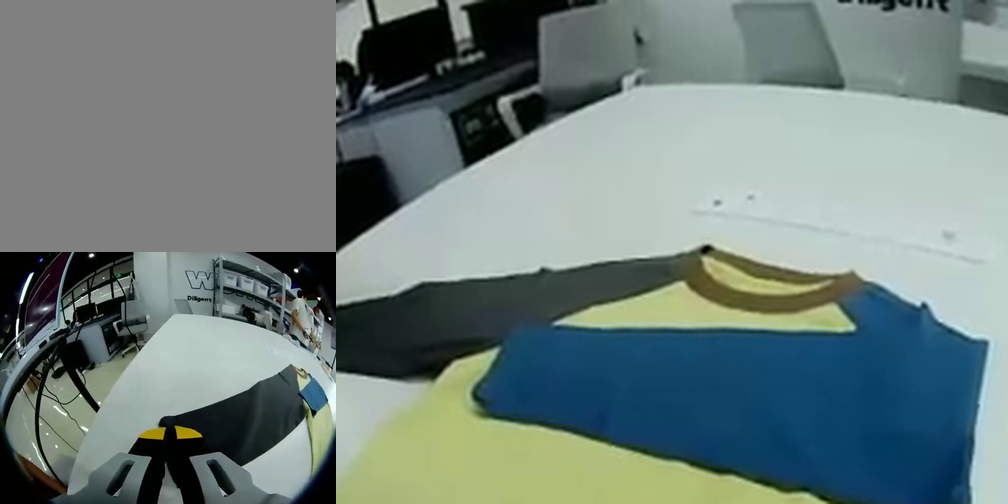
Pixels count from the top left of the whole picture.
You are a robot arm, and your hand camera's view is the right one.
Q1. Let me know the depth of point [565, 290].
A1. 43.1 cm.

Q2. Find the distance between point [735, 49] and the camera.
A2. 243.2 cm.

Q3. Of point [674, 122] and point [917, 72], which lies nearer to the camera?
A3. Point [674, 122].

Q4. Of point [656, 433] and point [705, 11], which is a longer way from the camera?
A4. Point [705, 11].

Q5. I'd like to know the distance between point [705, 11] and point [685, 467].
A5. 249.9 cm.

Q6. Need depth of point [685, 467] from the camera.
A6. 26.0 cm.

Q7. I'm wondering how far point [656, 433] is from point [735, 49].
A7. 242.1 cm.

